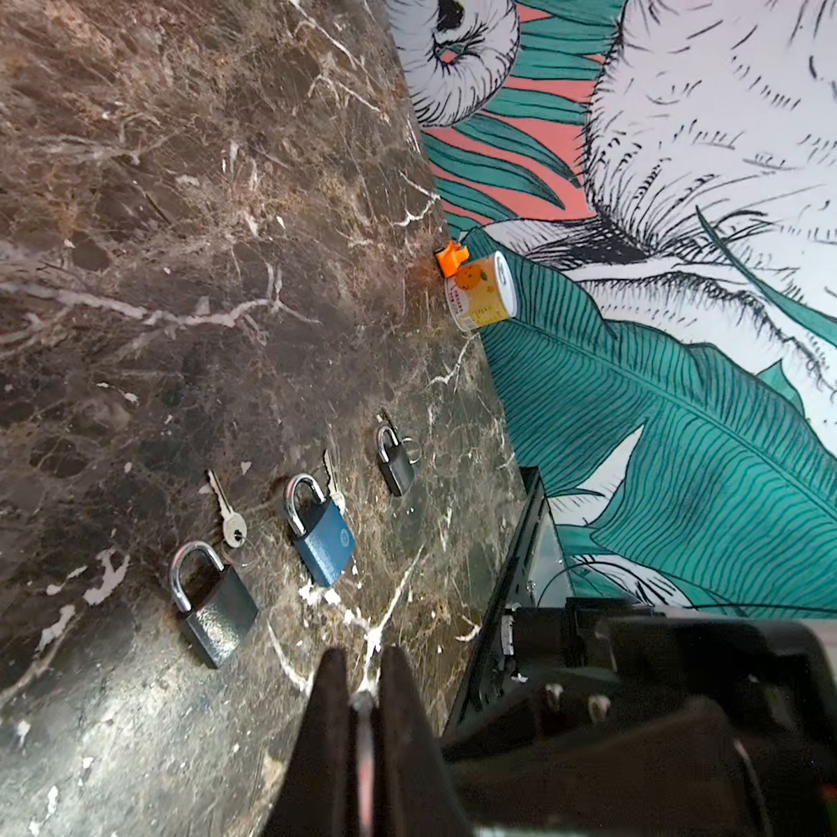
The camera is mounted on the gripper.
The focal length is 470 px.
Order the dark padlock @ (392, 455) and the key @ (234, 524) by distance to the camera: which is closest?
the key
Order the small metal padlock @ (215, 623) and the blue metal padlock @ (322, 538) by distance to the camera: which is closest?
the small metal padlock
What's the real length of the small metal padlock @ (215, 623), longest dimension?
5.1 centimetres
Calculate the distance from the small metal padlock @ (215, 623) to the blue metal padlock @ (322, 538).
8.1 centimetres
